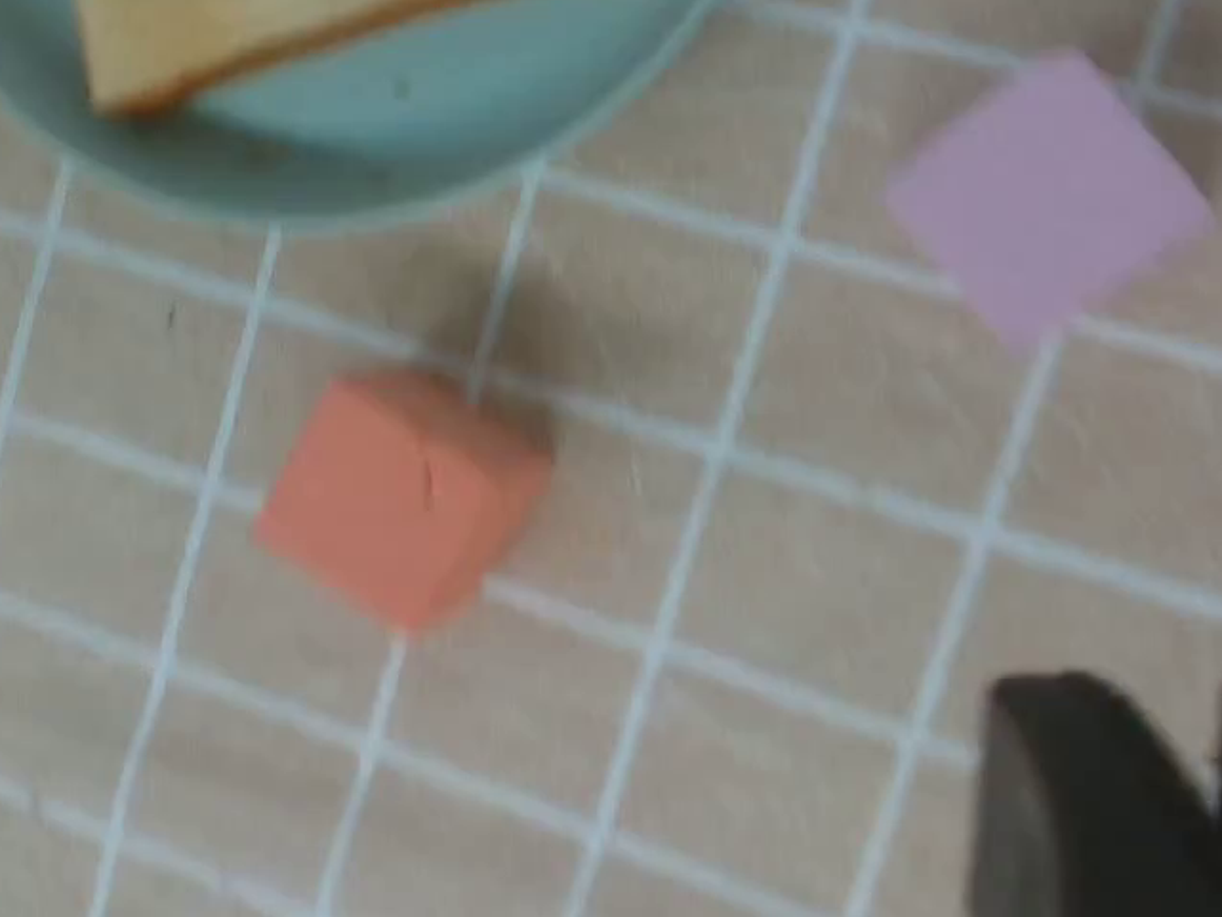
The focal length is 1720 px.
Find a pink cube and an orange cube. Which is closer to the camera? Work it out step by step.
Pink cube: at (1043, 199), depth ≈ 26.1 cm
Orange cube: at (407, 485), depth ≈ 30.0 cm
Depths: 26.1 < 30.0
Answer: pink cube
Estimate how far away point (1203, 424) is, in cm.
28.8
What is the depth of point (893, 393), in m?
0.304
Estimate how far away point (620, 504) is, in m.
0.323
